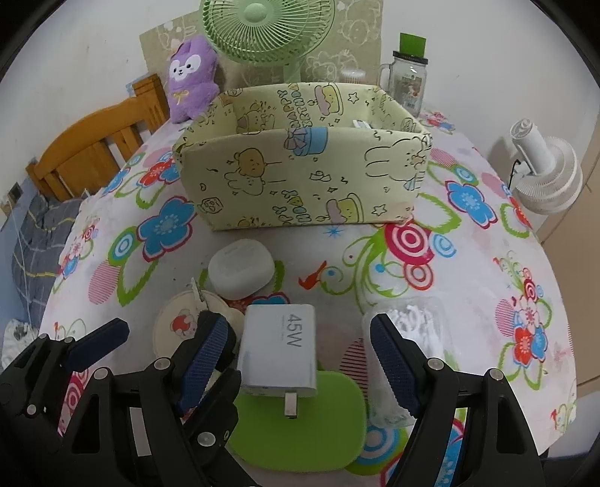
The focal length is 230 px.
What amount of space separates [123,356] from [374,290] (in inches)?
8.91

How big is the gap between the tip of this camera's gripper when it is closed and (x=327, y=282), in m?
0.059

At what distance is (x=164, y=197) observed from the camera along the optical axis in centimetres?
26.1

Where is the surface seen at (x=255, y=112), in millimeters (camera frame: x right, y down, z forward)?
(-52, -178, 243)

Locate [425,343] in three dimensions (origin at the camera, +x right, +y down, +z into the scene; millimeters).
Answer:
(87, 59, 133)

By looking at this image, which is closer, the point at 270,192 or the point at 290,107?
the point at 270,192

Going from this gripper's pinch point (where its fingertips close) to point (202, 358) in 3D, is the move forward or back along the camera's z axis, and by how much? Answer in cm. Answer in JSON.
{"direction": "back", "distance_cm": 4.8}

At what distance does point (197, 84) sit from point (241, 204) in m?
0.406

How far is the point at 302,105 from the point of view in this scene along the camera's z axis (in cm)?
23.6

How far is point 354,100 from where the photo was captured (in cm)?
22.9

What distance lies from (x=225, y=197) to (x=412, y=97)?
412mm

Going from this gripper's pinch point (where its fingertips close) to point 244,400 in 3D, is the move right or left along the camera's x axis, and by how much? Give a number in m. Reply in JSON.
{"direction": "left", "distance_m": 0.036}

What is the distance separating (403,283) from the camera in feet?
0.576

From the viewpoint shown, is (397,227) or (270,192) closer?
(270,192)

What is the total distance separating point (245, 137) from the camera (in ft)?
0.432

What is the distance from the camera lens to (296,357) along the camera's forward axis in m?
0.119

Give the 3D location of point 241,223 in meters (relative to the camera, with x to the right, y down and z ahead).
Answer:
(-0.052, -0.030, 0.204)

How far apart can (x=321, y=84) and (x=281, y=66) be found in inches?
12.65

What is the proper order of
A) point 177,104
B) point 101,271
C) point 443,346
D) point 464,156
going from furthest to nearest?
1. point 177,104
2. point 464,156
3. point 101,271
4. point 443,346

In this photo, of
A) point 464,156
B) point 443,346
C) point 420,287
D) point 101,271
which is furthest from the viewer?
point 464,156

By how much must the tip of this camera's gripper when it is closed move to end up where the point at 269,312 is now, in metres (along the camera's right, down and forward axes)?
(-0.020, -0.001, 0.013)

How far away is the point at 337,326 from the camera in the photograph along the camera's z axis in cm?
16.1

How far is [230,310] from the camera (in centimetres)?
16.2

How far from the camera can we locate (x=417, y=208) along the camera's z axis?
8.70 inches

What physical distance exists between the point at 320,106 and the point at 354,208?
15.1 centimetres

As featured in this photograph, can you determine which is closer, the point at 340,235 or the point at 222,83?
the point at 340,235

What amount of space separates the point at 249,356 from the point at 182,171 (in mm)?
137
